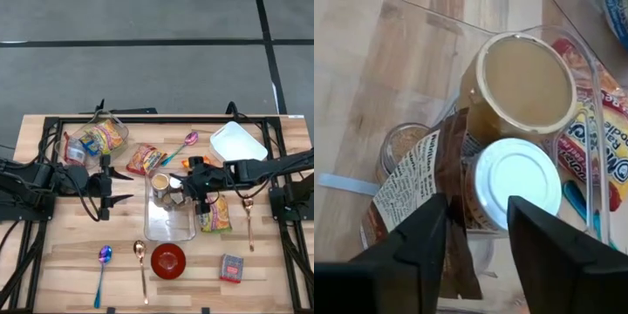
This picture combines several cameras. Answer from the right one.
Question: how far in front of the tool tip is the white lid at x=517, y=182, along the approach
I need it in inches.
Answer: About 0.8 in, forward only.

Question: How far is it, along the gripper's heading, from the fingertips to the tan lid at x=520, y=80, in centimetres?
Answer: About 5.3 cm, forward only.

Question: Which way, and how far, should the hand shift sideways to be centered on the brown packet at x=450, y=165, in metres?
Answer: About 0.011 m to the left.

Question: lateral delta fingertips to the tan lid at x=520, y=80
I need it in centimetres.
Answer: About 2.4 cm to the right, I think.

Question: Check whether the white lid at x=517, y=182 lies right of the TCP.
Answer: yes

